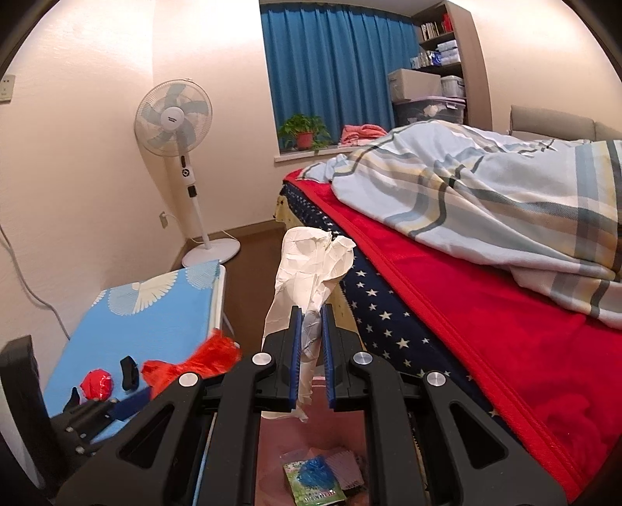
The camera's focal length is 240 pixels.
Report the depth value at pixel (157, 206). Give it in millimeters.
1146mm
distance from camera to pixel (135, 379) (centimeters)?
28.0cm
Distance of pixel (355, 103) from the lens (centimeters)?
194.0cm
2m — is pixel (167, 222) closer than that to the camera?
yep
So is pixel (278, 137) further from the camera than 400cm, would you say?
nope
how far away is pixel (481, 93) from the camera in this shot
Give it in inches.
59.0in
